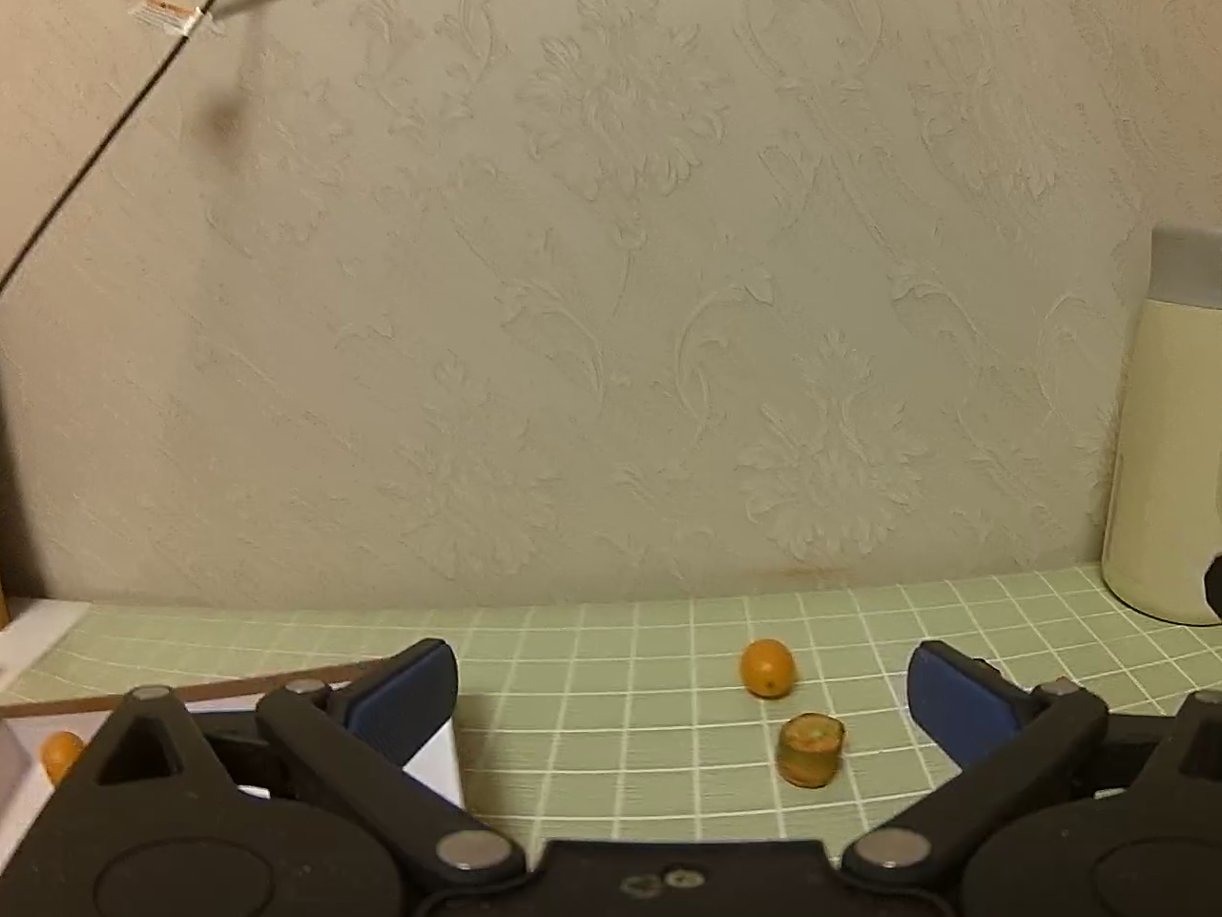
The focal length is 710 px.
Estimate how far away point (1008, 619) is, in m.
0.441
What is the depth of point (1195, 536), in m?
0.379
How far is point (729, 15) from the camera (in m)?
0.404
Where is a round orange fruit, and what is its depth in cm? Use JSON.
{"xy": [769, 672], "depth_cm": 38.1}
